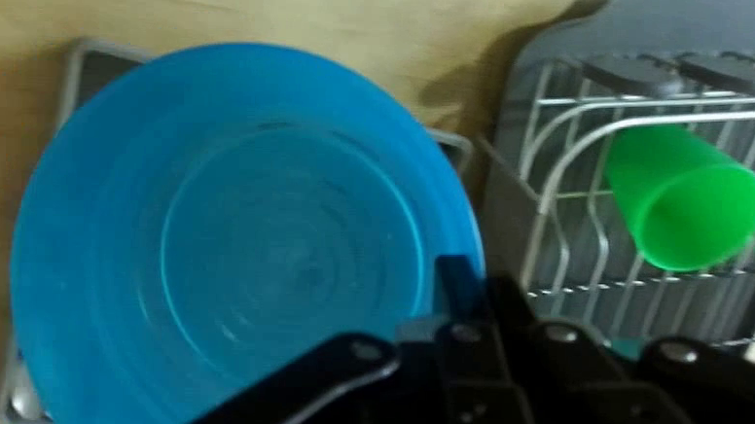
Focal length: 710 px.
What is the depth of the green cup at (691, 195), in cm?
44.1
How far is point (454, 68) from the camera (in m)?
0.479
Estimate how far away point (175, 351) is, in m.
0.201
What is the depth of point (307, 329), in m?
0.205
